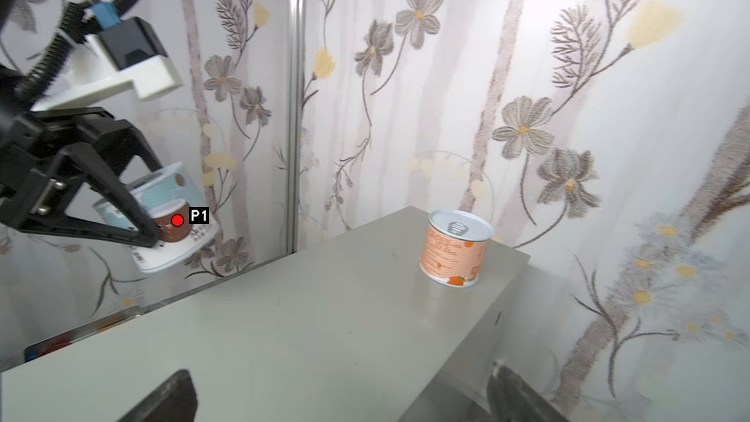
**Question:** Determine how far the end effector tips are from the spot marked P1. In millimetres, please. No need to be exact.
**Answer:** 209 mm

